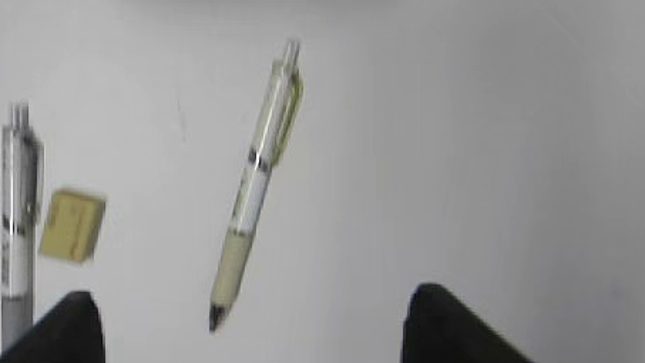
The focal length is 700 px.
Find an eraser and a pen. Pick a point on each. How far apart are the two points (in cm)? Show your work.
Eraser: pixel (76, 211), depth ≈ 32.1 cm
Pen: pixel (284, 88), depth ≈ 31.1 cm
Gap in the image plane ≈ 11.0 cm
Depth gap = 32.1 − 31.1 = 1.0 cm
Distance = √(gap in the image plane² + depth gap²) = √(11.0² + 1.0²) = 11.0 cm
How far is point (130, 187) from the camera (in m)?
0.33
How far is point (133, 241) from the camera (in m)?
0.34
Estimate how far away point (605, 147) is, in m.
0.33
